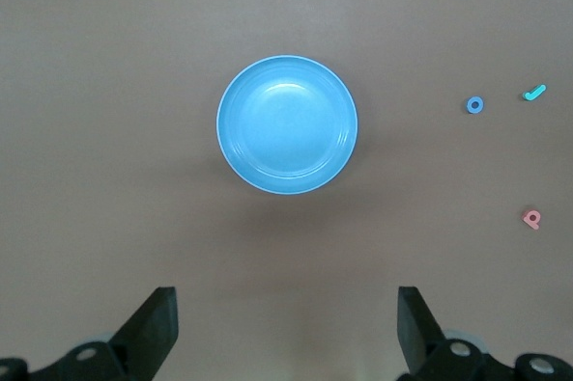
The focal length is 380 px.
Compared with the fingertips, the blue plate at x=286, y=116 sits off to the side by one inch left.
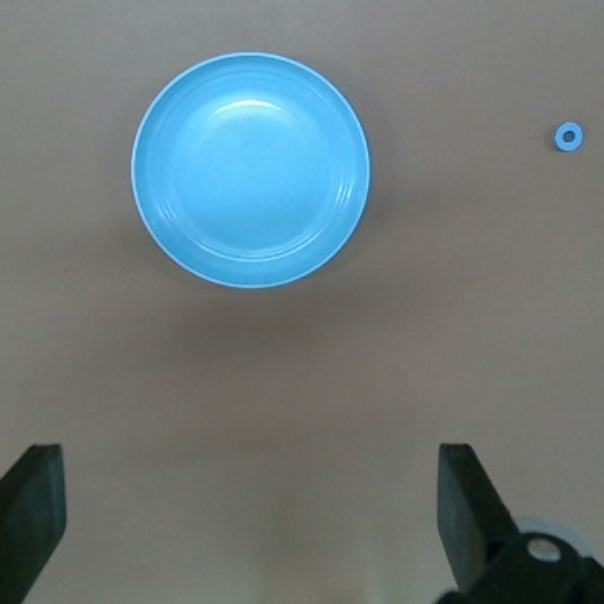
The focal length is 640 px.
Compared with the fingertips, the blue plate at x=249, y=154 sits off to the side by one inch left.
